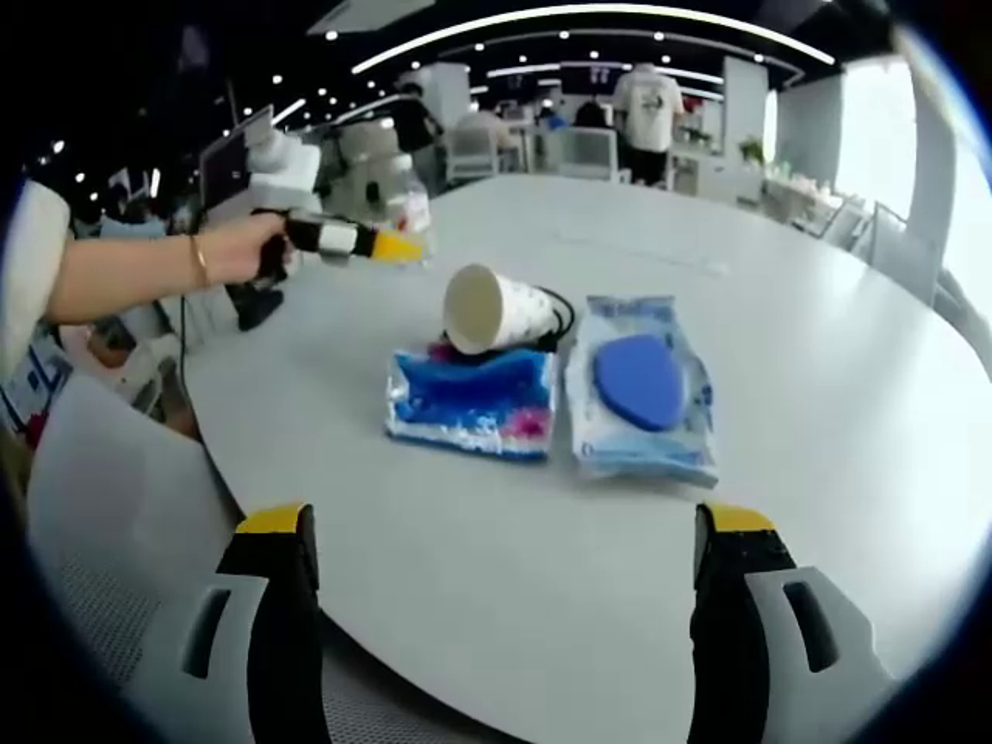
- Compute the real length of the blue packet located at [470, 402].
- Taking its longest dimension, the blue packet located at [470, 402] measures about 131 mm.
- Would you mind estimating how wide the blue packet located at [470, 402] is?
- The real-world width of the blue packet located at [470, 402] is close to 66 mm.
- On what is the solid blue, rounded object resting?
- On a pale blue and white packet
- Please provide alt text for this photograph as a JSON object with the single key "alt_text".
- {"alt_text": "A fisheye view of a white table holding a few small items, with a person's arm reaching in from the left and people in an office behind."}
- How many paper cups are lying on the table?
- One
